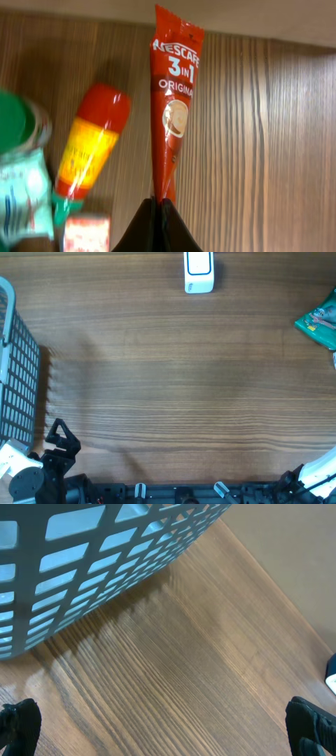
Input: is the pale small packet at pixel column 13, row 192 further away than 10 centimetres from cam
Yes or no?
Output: yes
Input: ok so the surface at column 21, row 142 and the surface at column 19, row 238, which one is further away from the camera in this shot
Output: the surface at column 19, row 238
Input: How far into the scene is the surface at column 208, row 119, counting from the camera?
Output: 34.4 centimetres
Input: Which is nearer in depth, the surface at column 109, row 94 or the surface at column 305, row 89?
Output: the surface at column 109, row 94
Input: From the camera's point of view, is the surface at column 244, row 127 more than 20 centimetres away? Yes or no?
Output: yes
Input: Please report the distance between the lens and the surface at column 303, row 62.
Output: 37.9 centimetres
